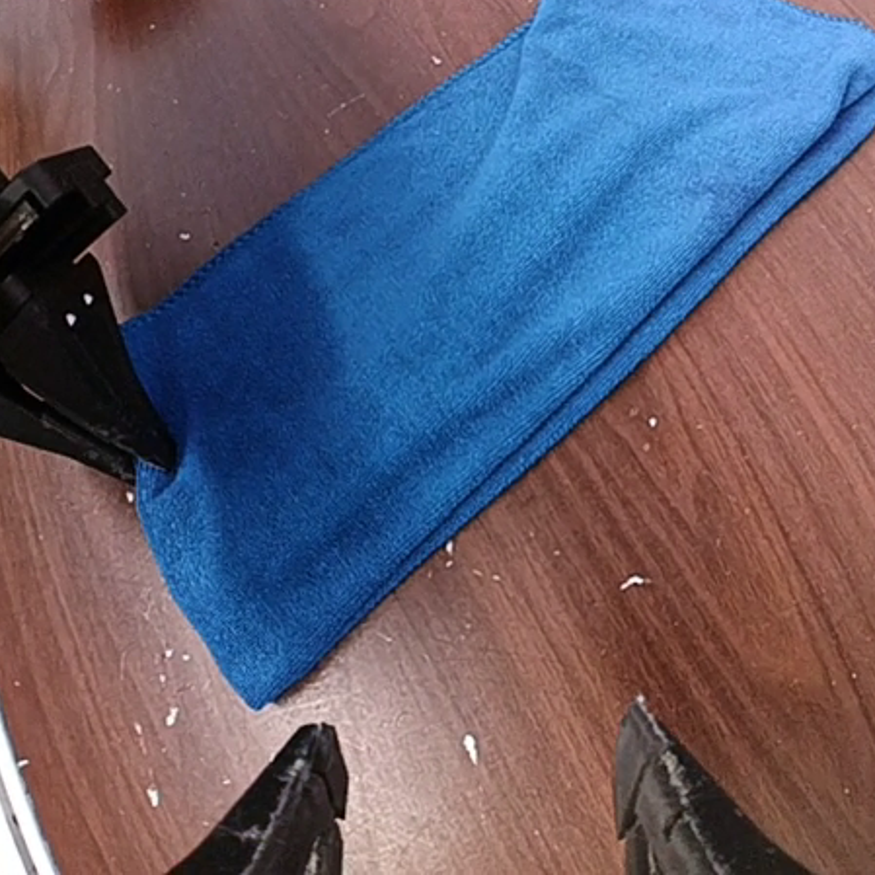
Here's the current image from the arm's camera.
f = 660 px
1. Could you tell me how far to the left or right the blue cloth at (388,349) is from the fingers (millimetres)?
left by 28mm
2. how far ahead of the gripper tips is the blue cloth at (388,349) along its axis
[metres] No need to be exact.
~0.14m
